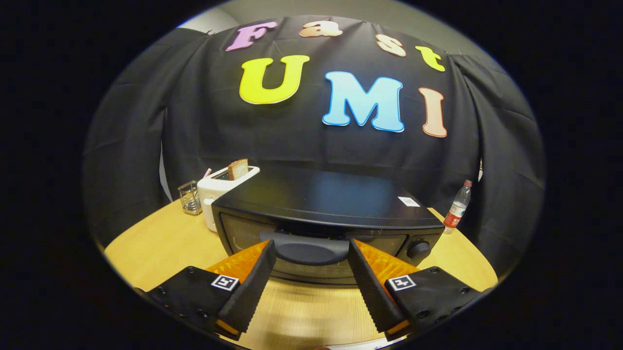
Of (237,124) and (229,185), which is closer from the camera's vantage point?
(229,185)

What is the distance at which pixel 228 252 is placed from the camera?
0.20 m

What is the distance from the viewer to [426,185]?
0.68m

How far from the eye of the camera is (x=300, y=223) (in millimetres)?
162

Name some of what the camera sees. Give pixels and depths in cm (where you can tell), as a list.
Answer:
- handle (307, 249): 13.4 cm
- round wooden table (160, 237)
- white glossy toaster (219, 187): 28.7 cm
- clear plastic bottle (457, 207)
- wire holder (190, 197)
- brown bread slice (238, 169): 40.7 cm

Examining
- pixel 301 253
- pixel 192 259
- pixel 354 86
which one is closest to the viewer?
pixel 301 253

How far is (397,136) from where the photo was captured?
618 mm

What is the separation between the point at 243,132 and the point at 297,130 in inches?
9.51

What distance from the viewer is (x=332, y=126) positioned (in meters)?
0.62

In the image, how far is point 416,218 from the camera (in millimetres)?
177

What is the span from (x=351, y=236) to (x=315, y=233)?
0.04m

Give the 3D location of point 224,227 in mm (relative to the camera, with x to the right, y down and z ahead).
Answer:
(-121, 70, 179)

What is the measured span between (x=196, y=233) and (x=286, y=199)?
0.33 metres

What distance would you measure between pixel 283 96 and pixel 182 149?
23.70 inches

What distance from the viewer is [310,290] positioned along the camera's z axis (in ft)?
0.73

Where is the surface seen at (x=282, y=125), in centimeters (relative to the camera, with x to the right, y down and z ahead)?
(-14.0, -26.7, 61.9)

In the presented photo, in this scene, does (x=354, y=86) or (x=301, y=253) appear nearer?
(x=301, y=253)

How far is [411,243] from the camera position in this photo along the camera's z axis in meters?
0.17
